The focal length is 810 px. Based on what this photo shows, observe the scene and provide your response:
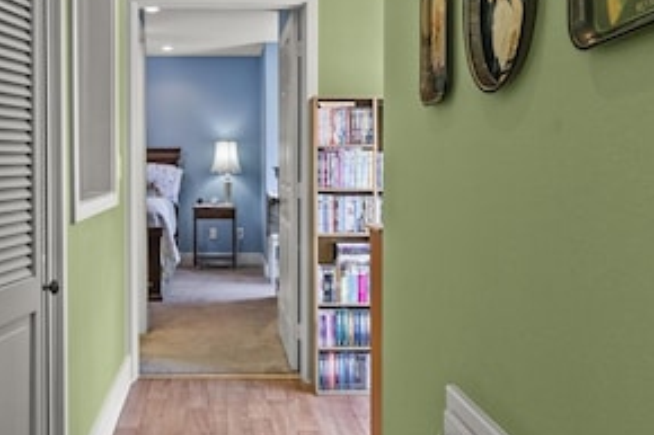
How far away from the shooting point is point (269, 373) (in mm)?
4530

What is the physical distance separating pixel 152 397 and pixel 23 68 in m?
2.47

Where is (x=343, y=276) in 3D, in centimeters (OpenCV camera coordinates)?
(7, 30, 427)

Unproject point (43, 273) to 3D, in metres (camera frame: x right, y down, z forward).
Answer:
(-0.77, 0.16, 2.14)

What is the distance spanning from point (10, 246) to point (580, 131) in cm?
124

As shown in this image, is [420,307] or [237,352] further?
[237,352]

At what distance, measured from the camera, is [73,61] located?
2563mm

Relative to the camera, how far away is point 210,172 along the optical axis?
8.72 metres

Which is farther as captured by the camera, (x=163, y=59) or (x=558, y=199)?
(x=163, y=59)

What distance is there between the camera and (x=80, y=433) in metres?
2.79

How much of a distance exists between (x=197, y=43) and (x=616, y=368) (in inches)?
267

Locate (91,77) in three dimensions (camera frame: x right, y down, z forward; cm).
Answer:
(-109, -64, 361)

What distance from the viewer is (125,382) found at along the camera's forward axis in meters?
3.98

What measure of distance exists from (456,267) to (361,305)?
2336mm

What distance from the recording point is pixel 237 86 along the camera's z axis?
28.8 feet

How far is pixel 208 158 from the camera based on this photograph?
344 inches

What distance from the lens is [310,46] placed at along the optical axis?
4.32m

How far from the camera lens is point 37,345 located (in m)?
2.02

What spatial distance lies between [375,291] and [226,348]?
7.09 feet

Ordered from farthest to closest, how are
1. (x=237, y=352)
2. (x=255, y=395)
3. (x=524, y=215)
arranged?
1. (x=237, y=352)
2. (x=255, y=395)
3. (x=524, y=215)

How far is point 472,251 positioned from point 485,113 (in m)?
0.31

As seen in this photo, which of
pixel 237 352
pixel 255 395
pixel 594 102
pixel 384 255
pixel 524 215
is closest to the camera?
pixel 594 102
